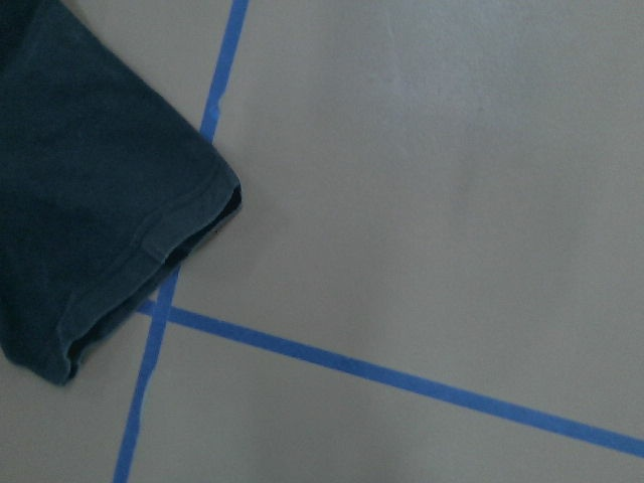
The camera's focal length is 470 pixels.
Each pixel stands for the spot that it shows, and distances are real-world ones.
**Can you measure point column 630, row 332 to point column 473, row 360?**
9.1 centimetres

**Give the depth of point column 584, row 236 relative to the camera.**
27.0 centimetres

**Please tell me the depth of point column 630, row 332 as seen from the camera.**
26.8 centimetres

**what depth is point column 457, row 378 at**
27.7 centimetres

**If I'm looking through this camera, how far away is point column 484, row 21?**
27.3 centimetres

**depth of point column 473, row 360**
27.6 centimetres

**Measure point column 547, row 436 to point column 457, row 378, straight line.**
6.2 centimetres

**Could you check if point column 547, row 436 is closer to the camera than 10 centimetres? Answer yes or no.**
no

